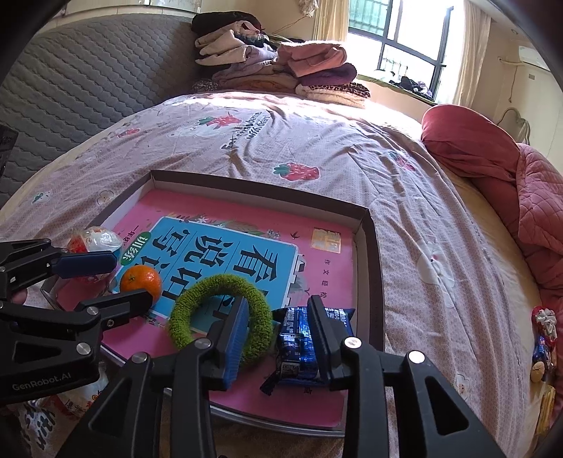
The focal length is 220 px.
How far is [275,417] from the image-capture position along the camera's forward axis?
11.0 cm

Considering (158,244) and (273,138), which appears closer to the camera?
(158,244)

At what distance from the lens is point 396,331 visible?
162mm

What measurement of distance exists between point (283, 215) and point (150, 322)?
0.182m

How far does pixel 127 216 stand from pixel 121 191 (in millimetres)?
69

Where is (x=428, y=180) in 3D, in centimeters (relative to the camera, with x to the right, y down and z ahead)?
(32.7, -14.4, 37.7)

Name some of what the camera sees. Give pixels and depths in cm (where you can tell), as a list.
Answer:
- blue packet (299, 335): 12.8 cm
- green ring (260, 307)

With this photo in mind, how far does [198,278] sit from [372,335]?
151 mm

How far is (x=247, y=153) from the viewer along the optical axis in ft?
1.150

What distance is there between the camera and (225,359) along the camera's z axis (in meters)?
0.072

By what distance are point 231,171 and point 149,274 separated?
0.222m

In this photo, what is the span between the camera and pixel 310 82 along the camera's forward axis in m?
0.825

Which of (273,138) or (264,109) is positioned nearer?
(273,138)

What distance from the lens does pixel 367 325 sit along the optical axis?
153 mm

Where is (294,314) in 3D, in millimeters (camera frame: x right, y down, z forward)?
(10, 45, 140)

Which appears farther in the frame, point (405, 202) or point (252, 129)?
point (252, 129)

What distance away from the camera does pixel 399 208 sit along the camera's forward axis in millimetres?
296

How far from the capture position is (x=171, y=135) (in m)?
0.399
